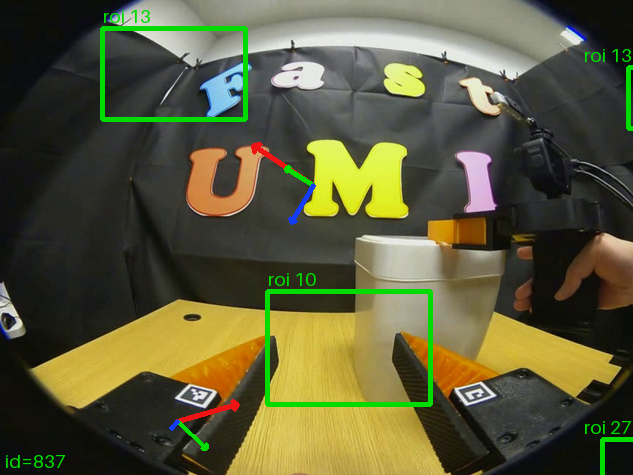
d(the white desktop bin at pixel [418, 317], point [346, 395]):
8 in
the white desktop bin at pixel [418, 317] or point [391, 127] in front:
the white desktop bin at pixel [418, 317]
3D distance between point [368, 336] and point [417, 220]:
21 in
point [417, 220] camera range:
27 in
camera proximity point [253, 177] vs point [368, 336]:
point [368, 336]
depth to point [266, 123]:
29 in
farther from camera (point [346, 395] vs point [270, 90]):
point [270, 90]
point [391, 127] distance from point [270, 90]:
19 in
